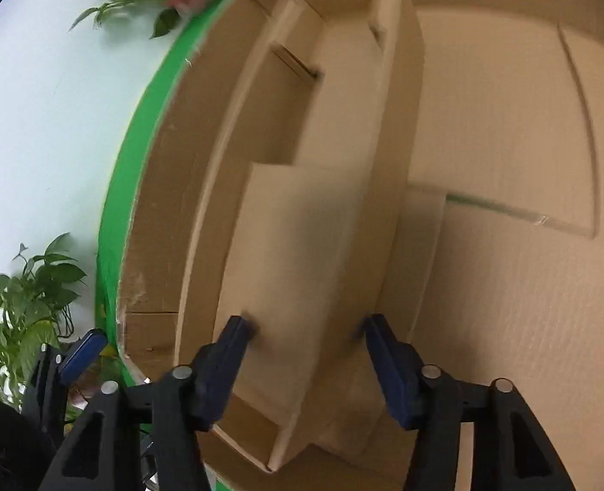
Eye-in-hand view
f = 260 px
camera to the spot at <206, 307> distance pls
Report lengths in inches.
5.3
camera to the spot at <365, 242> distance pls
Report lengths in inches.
3.7
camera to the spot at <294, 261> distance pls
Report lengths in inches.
4.2
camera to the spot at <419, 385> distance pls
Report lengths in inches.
2.6
